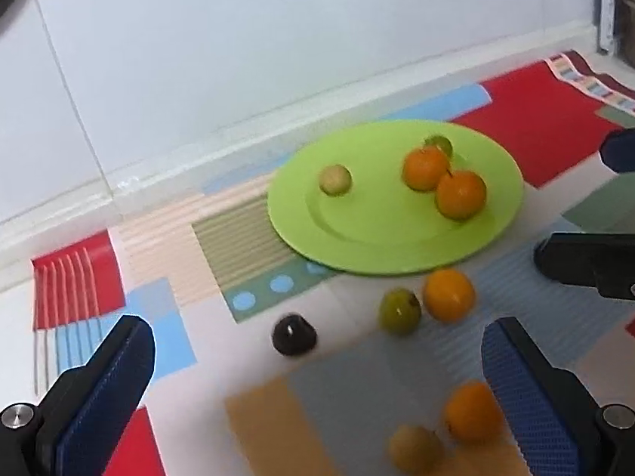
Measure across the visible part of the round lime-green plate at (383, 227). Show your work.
True size ~ 21.5 cm
Edge pixels: (268, 197), (522, 197)
Size in pixels = 522 - 268 = 254 px
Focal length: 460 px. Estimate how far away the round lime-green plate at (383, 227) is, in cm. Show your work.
Depth = focal length * true size / size in pixels = 460 * 21.5 / 254 = 38.9 cm
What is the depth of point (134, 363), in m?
0.10
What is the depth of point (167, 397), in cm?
27.1
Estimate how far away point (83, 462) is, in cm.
6.8
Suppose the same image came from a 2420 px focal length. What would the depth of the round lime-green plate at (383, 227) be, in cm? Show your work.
Depth = focal length * true size / size in pixels = 2420 * 21.5 / 254 = 204.8 cm
